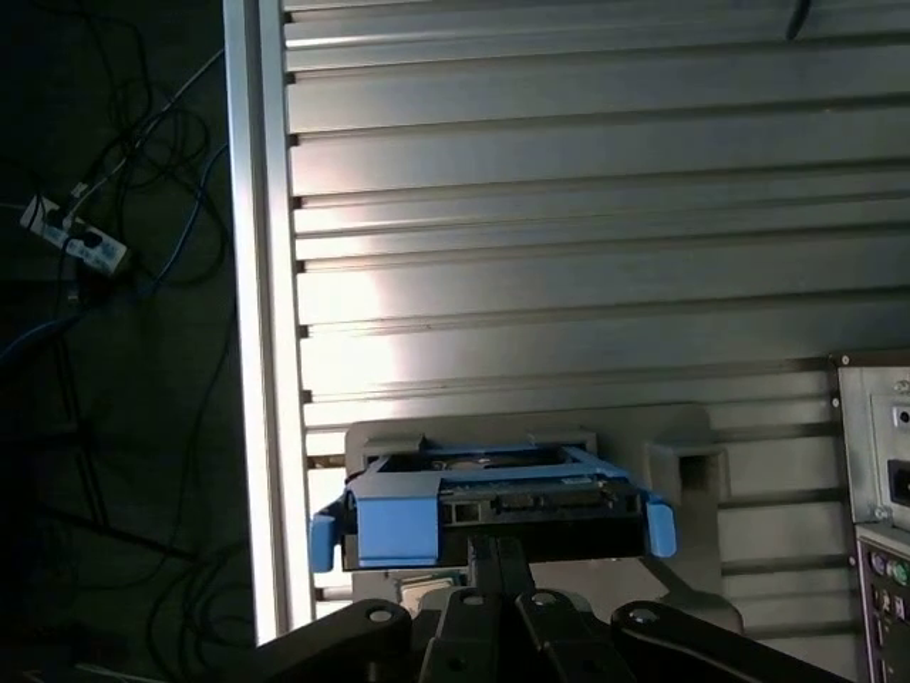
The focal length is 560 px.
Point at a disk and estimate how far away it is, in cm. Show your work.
Location: (491, 500)
Edges: (322, 509), (647, 491)
Apparent size = √((647 − 322)² + (509 − 491)²) = 325 px
True size ≈ 11.0 cm
Depth = focal length × true size / apparent size = 560 × 11.0 / 325 = 19.0 cm
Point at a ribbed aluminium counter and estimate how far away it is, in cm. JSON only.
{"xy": [569, 212], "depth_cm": 34.6}
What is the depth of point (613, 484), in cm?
19.6
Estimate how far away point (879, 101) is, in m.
0.347
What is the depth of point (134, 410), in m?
1.159
